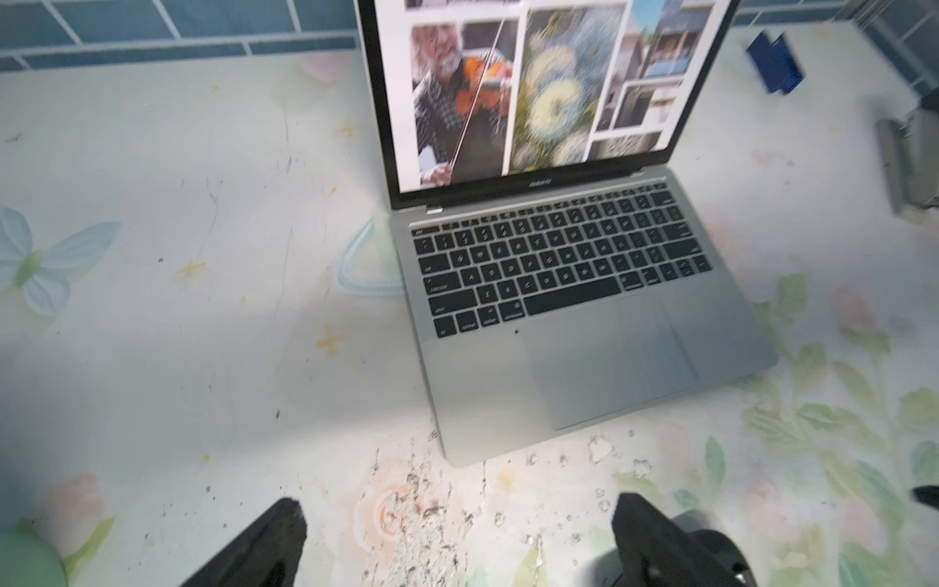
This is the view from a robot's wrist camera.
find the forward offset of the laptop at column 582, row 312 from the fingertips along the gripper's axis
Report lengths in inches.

It's 7.9 in.

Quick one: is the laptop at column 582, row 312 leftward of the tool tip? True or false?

False

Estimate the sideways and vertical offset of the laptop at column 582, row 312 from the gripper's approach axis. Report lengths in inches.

Move the gripper 4.3 in right and 1.8 in down.

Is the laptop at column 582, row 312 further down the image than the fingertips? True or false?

False.

